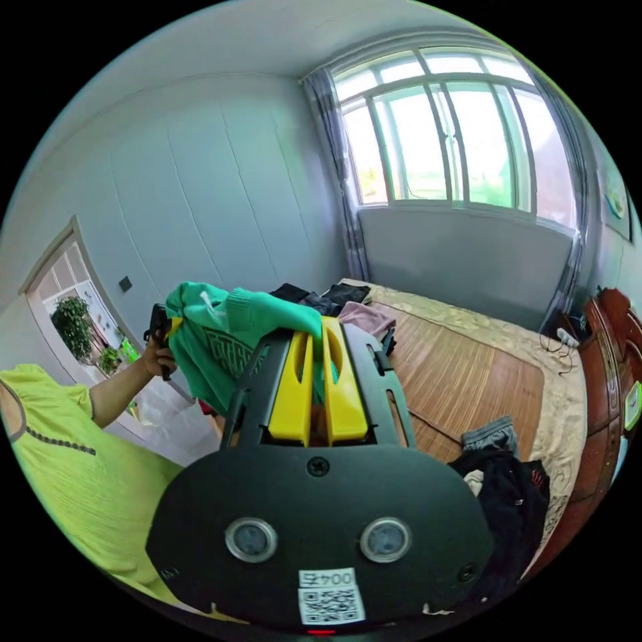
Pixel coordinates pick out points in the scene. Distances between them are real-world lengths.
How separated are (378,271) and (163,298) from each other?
2228mm

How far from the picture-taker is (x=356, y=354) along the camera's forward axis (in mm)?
89

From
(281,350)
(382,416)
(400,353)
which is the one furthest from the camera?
(400,353)

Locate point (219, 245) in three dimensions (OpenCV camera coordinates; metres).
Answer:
(-0.878, -0.676, 1.345)

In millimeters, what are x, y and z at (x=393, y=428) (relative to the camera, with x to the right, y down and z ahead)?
(26, 38, 60)

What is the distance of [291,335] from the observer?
101mm

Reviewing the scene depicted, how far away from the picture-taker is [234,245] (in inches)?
56.38

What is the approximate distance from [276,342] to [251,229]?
1752mm

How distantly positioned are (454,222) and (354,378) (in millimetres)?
1834

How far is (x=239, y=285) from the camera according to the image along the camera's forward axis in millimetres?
1596

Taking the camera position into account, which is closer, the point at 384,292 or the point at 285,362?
the point at 285,362

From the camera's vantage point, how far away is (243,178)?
4.045 feet

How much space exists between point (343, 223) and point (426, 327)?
158.9 cm

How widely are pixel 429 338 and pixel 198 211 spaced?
6.131 feet

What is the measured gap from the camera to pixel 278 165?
4.476 ft

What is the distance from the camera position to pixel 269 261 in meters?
1.720

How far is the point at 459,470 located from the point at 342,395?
728mm

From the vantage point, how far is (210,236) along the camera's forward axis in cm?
127.0

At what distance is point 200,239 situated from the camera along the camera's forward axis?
122.5 centimetres

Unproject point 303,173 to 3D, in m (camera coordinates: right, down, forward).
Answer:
(-0.208, -1.571, 1.555)

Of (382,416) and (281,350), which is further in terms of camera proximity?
(281,350)

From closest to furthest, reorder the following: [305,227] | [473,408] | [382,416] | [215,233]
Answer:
[382,416], [473,408], [215,233], [305,227]
